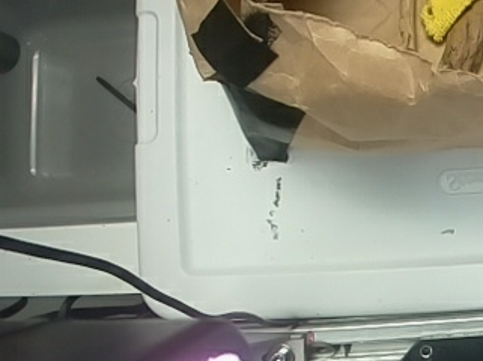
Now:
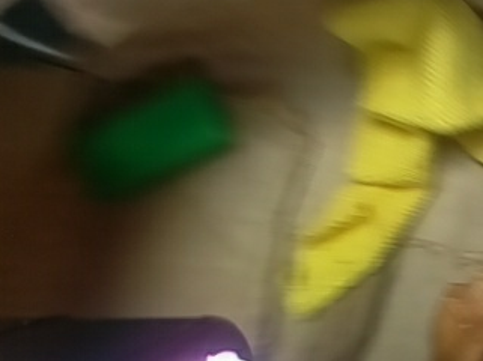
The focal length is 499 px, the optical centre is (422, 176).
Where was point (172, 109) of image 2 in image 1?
out of view
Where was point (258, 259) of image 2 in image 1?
[394, 9]
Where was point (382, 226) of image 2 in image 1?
out of view
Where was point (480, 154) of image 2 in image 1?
out of view
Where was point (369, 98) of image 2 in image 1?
out of view
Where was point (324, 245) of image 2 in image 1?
out of view
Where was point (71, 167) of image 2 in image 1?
out of view
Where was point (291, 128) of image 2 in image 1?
out of view
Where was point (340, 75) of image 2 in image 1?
out of view
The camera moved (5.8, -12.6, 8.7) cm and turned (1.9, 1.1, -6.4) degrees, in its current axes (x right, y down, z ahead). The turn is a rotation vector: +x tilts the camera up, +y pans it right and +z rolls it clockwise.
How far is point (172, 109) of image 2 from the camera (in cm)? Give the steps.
Same point in image 1: out of view, so can't triangulate
Depth ≈ 20.2 cm
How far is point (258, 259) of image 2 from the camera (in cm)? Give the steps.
Same point in image 1: (394, 9)
Lens distortion: small
With the camera's turn undone = (394, 9) rotated by (-1.9, -1.1, 6.4) degrees = (402, 24)
Parallax in y = 24 − 259 = -235 px
Pixels from centre = 24 − 176 = -152 px
Depth = (focal length × move down − pixels from centre × move ahead) / parallax = (499 × (-12.6) − (-152) × 8.7) / (-235) = (-6287.4 − (-1322.4)) / (-235) = -4965 / (-235) = 21.1 cm
